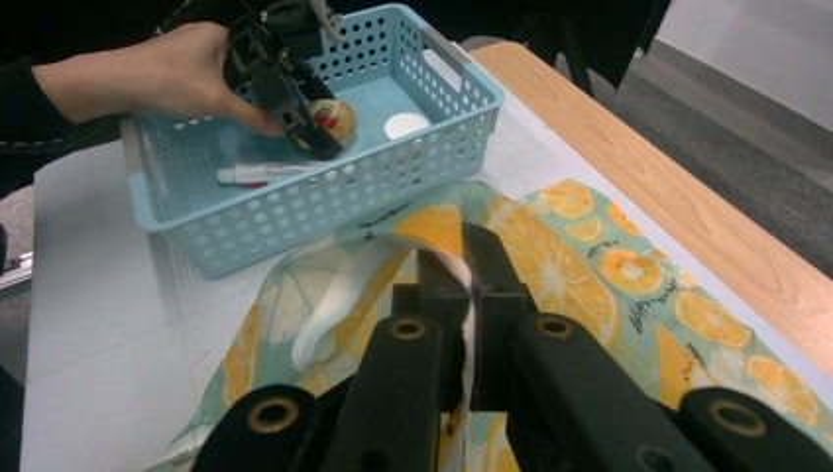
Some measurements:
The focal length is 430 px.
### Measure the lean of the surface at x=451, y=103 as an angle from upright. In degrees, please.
6 degrees.

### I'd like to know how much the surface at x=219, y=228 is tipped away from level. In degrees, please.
84 degrees.

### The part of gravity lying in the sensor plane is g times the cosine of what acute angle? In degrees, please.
52 degrees.

